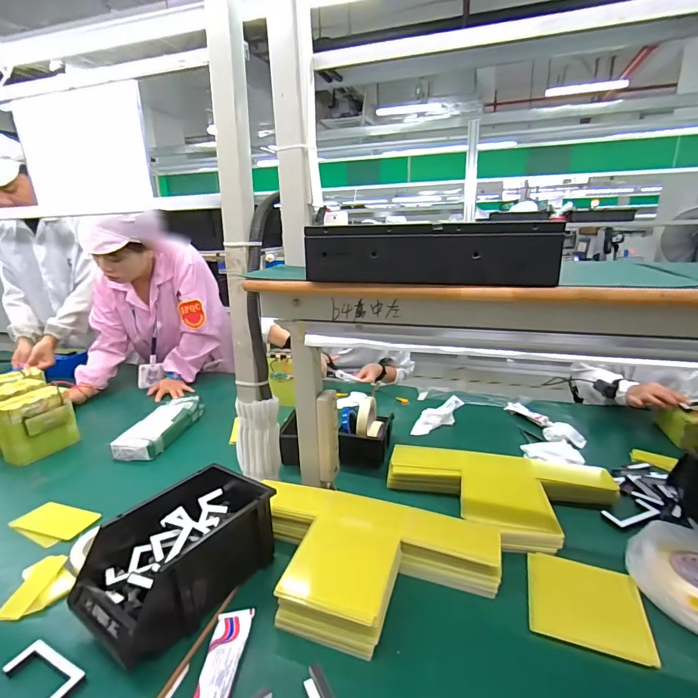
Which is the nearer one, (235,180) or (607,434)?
(235,180)

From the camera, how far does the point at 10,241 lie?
1.56 metres

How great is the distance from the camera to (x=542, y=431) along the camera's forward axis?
1.01m

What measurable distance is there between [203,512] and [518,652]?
482mm

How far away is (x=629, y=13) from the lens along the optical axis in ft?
1.62

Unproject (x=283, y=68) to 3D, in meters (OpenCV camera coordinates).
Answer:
(-0.096, -0.411, 0.608)

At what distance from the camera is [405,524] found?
0.66 meters

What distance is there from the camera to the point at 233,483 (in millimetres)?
712

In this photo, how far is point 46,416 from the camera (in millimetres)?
1002

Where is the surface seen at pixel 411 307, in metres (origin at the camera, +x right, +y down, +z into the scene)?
(0.082, -0.055, 0.545)

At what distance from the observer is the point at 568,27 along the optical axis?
0.52 meters

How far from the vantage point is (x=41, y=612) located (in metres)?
0.58

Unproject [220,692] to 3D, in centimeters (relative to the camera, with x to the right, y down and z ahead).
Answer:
(-14.1, 37.6, 45.4)

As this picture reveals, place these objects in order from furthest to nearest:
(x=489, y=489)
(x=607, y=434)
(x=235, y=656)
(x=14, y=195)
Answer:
(x=14, y=195), (x=607, y=434), (x=489, y=489), (x=235, y=656)

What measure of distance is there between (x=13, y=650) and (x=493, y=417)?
101.3cm

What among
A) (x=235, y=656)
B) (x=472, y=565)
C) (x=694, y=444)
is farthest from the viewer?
(x=694, y=444)

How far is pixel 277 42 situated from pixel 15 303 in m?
1.57

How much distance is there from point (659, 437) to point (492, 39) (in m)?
0.98

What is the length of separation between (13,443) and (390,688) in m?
0.97

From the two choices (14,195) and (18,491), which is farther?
(14,195)

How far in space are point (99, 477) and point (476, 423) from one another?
0.97m

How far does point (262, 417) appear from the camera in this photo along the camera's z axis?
77.4 centimetres
